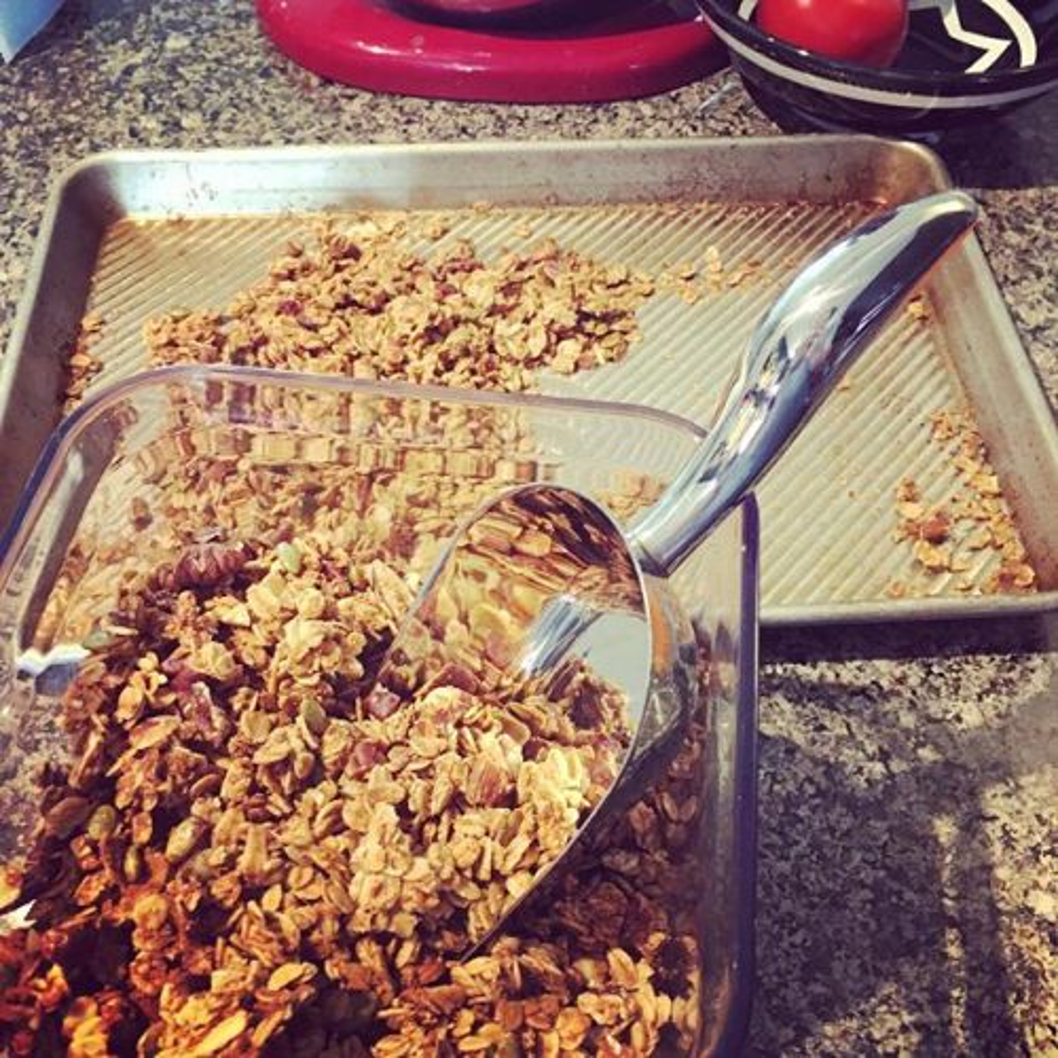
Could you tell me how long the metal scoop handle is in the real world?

approximately 10.7 cm

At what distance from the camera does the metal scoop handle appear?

approximately 38.3 cm

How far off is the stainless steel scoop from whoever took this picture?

approximately 42.8 cm

